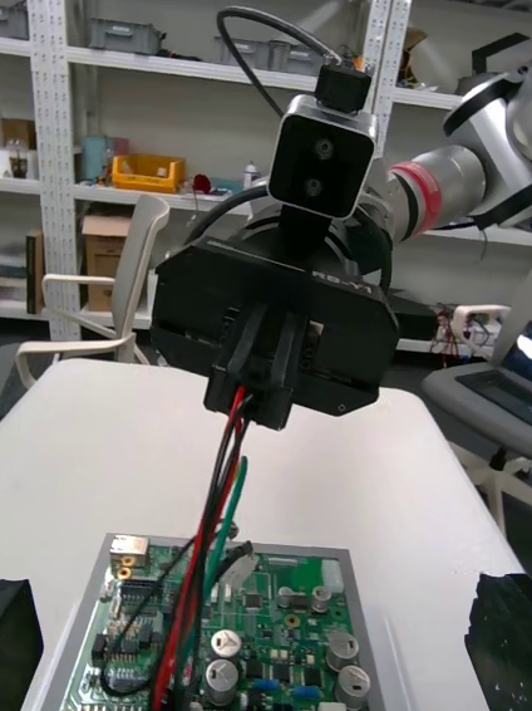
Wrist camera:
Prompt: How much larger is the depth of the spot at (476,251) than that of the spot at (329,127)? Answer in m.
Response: 2.77

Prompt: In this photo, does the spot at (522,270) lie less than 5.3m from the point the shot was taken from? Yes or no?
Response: yes

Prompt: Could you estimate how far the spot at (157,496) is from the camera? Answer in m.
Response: 0.63

